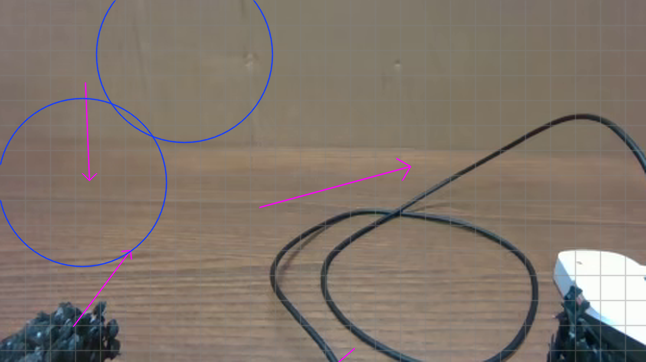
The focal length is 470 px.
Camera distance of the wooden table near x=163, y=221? about 0.485 m
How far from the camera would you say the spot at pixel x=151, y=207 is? about 0.512 m
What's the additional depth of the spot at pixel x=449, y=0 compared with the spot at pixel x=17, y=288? about 0.149 m
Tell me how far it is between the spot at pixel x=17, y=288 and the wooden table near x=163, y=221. about 0.136 m
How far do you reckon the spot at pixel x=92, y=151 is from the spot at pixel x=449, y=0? about 0.518 m
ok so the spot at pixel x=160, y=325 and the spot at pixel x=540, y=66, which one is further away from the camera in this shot the spot at pixel x=540, y=66
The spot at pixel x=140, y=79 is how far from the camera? about 0.638 m
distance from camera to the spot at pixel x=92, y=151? about 0.657 m
